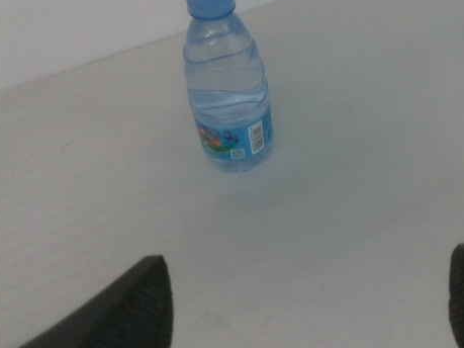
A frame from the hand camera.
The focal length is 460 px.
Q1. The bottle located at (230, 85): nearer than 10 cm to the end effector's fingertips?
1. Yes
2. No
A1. 2

